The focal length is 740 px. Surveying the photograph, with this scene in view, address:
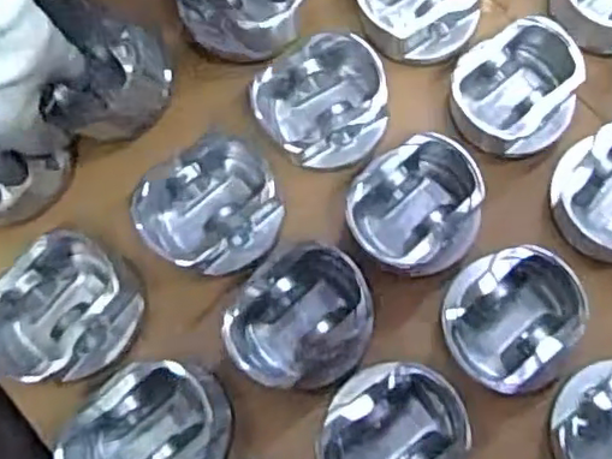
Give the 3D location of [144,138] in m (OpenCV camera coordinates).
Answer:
(-0.120, -0.072, 0.602)

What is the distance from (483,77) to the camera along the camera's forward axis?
0.52 meters

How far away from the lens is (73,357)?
52.9 cm

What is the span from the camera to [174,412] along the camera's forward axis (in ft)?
1.76

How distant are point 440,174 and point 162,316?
8.89 inches

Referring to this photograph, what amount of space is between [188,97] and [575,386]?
0.36 meters

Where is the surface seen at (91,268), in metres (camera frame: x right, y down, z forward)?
(-0.146, 0.025, 0.566)

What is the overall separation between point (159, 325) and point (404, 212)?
19.4 centimetres

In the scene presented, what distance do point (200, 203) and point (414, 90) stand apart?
7.41 inches

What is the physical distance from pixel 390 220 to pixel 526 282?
0.11 meters

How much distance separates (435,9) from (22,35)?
27.2 cm

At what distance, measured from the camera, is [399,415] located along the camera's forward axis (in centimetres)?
51.3

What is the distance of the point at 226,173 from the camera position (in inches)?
22.29

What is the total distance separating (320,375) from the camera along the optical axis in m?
0.52

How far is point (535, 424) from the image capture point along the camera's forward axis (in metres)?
0.51

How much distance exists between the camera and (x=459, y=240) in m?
0.52

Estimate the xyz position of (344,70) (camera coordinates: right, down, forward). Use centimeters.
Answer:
(3.1, -12.4, 56.8)

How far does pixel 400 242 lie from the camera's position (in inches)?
21.28
